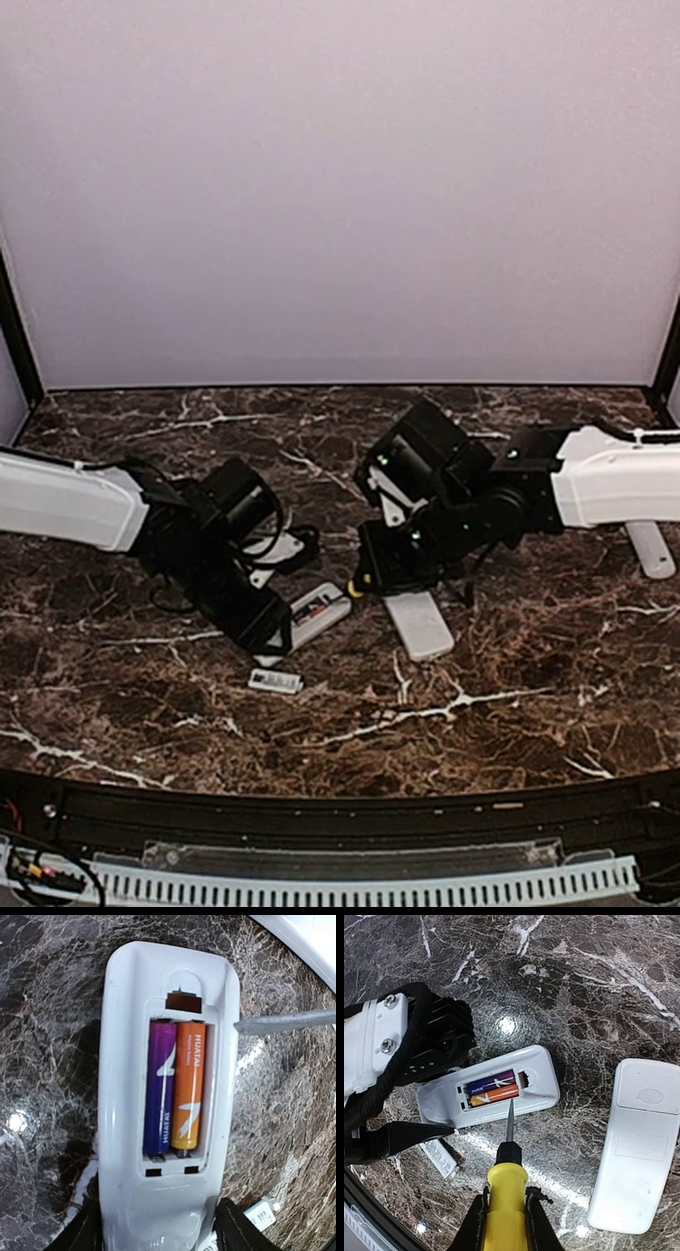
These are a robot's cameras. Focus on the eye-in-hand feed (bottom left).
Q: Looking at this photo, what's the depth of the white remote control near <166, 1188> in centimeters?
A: 7.7
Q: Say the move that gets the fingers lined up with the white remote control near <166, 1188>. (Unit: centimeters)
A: right by 0.2 and up by 2.3
